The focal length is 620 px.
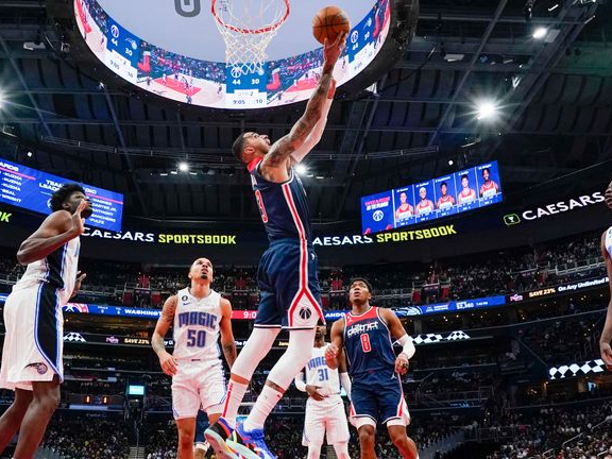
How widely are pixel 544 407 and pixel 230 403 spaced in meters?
27.9

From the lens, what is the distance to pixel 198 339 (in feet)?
24.1

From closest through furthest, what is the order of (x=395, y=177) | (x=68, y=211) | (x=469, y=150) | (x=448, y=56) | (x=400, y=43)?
(x=68, y=211) → (x=400, y=43) → (x=448, y=56) → (x=469, y=150) → (x=395, y=177)

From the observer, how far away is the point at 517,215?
104 ft

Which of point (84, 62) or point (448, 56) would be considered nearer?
point (84, 62)

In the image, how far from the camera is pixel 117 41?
59.9 feet

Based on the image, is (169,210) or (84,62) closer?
(84,62)

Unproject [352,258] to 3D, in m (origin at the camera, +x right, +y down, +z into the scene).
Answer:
(2.83, 1.80, 38.37)

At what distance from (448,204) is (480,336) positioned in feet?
27.2

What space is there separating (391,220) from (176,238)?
493 inches

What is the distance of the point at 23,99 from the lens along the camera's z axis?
2456 cm

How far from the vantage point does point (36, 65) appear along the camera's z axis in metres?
22.0

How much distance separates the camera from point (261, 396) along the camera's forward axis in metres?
4.92

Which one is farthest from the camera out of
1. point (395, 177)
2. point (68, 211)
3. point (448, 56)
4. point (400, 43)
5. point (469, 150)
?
point (395, 177)

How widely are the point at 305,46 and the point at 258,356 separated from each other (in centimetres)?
1643

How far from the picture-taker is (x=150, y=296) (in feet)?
112

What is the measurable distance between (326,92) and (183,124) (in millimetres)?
21026

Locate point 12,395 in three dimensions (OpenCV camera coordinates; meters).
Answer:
(-13.64, 7.73, 28.24)

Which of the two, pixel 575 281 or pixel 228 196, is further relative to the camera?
pixel 228 196

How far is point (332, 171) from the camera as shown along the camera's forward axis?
31.0m

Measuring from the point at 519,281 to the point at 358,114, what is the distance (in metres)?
13.9

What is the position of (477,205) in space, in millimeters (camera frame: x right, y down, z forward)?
(7258, -1014, 26709)

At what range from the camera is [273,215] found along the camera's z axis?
17.0 feet
